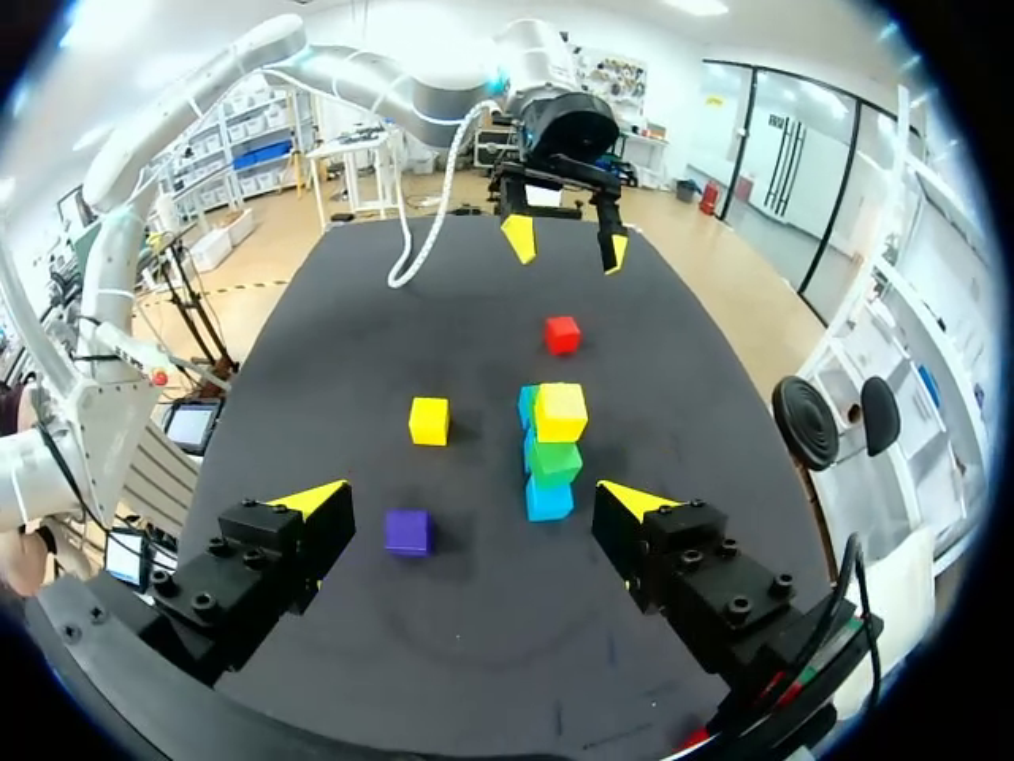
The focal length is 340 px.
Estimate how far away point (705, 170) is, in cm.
325.5
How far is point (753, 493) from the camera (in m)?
0.250
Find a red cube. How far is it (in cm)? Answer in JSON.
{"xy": [561, 328], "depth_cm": 36.4}
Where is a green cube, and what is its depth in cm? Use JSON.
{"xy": [555, 463], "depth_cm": 22.0}
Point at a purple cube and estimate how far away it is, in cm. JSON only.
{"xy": [406, 531], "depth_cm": 21.0}
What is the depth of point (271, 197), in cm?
324.4
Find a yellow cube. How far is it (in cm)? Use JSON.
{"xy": [431, 413], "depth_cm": 28.0}
